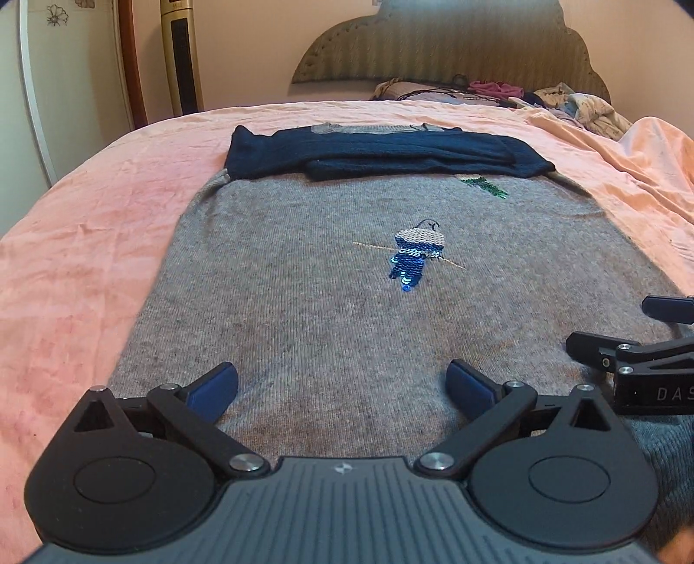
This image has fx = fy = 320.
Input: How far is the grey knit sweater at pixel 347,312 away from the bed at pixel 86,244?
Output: approx. 252 mm
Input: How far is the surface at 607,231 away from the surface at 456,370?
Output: approx. 257 mm
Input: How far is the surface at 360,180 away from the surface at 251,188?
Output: approx. 102 mm
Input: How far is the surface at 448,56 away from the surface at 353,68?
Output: approx. 471 mm
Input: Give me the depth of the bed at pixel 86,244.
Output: approx. 229 mm
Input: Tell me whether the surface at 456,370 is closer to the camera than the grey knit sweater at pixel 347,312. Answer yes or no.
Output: yes
